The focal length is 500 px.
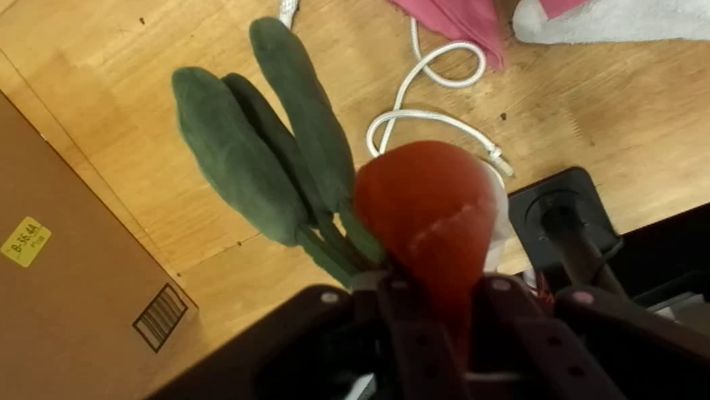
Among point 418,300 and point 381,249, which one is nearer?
point 418,300

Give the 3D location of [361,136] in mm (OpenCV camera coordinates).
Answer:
(5, -58, 454)

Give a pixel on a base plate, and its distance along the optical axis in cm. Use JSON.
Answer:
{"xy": [562, 217], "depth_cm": 43.8}

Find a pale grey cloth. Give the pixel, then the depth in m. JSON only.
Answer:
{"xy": [640, 7], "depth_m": 0.348}

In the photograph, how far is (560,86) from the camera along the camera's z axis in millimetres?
416

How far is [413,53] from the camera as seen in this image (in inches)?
16.57

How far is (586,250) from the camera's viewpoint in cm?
39.5

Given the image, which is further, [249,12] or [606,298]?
[249,12]

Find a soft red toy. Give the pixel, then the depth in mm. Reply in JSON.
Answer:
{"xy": [424, 200], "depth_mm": 143}

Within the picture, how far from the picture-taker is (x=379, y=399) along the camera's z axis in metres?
0.092

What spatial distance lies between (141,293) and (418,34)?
1.192ft

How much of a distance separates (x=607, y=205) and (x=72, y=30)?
1.682 feet

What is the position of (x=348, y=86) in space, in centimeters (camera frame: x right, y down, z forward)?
(-0.6, -10.0, 44.0)

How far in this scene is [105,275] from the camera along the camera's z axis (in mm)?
464

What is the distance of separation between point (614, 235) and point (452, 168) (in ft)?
1.173

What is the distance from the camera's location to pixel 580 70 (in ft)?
1.342

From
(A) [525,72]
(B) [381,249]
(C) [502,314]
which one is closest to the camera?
(C) [502,314]

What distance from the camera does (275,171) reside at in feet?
0.537

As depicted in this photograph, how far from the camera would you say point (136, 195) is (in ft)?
1.684

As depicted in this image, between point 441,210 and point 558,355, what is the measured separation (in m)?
0.054
